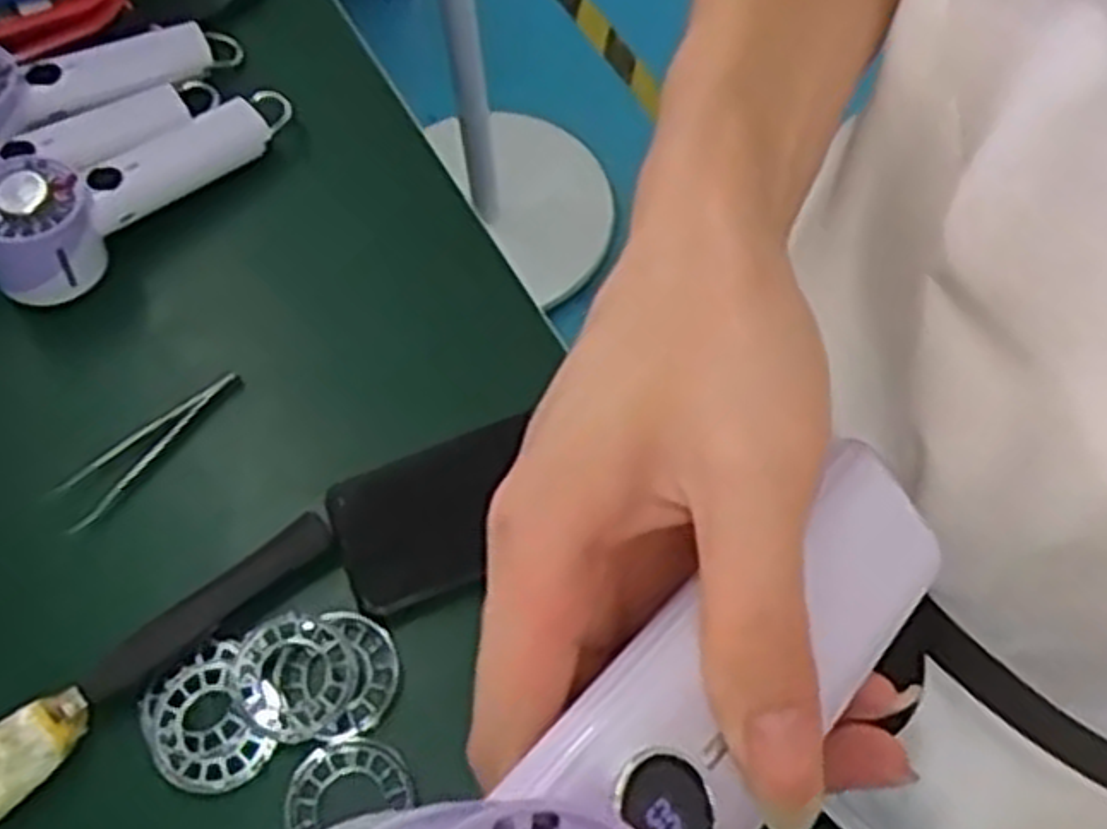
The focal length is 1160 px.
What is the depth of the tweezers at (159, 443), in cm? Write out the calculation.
Opposite edges: (68, 532), (239, 376)
Real size parallel to the image plane ≈ 12.7 cm
Size in the image = √((239 - 68)² + (532 - 376)²) = 231 px
Depth = focal length · real size / size in the image = 1160 · 12.7 / 231 = 63.8 cm
